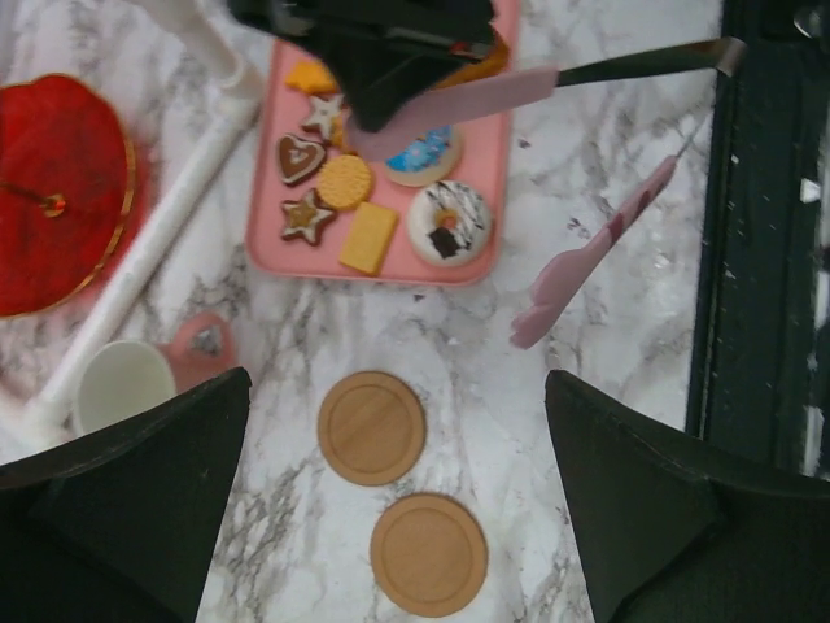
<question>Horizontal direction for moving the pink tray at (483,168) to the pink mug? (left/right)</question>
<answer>Left</answer>
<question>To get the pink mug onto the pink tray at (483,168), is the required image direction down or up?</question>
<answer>Up</answer>
